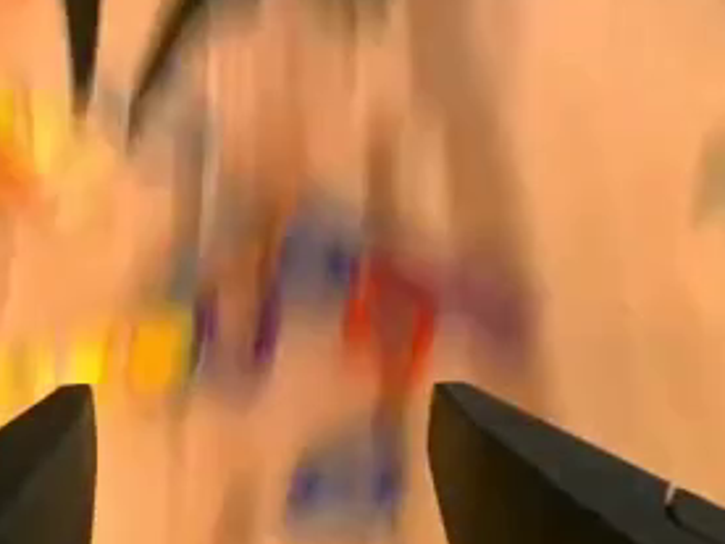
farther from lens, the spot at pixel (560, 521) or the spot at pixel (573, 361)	The spot at pixel (573, 361).
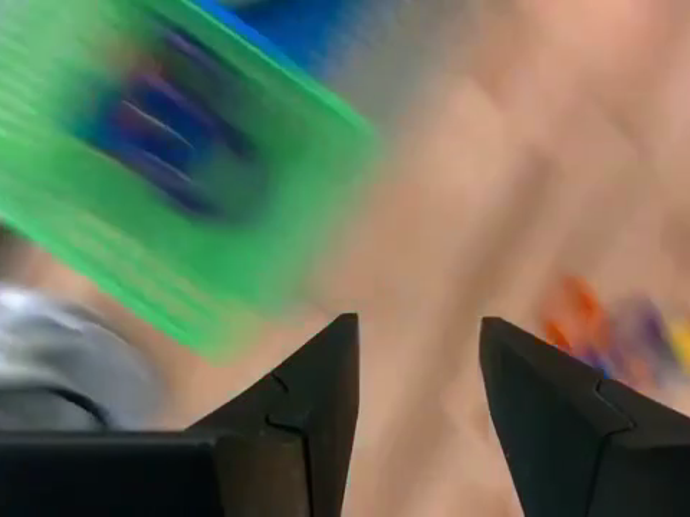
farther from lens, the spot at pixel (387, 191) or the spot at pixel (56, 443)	The spot at pixel (387, 191).
